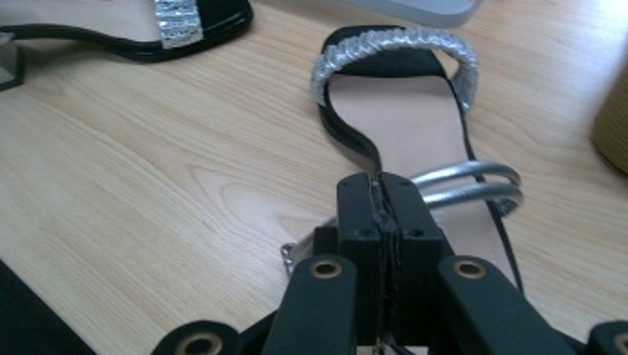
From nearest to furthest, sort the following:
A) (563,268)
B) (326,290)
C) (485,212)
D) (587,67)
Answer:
(326,290) → (485,212) → (563,268) → (587,67)

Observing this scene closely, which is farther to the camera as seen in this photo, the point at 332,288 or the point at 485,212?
the point at 485,212

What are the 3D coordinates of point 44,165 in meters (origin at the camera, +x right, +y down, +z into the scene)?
(-0.172, -0.007, 0.263)

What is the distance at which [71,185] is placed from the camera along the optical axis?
9.80 inches

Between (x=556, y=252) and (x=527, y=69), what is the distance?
143 mm

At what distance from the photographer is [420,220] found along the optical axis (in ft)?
0.27

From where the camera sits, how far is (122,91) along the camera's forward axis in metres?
0.30

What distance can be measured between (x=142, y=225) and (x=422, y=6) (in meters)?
0.26

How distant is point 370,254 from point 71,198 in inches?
8.96

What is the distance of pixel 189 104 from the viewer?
0.28 m

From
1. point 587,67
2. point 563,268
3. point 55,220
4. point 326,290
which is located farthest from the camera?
point 587,67

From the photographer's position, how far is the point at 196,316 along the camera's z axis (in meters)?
0.19

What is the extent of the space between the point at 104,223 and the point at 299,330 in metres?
0.21

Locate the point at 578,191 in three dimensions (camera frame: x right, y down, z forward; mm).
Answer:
(144, 7, 204)

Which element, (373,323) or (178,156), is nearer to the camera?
(373,323)

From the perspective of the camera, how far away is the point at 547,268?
0.18 metres

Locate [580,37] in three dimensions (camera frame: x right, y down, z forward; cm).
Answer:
(20.1, -10.6, 28.3)

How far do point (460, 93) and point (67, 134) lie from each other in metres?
0.26

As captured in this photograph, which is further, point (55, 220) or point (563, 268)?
point (55, 220)

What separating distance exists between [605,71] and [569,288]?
0.564ft

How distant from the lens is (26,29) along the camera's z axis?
0.976 feet

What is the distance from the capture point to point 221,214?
22.2 centimetres

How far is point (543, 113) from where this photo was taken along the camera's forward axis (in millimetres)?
241
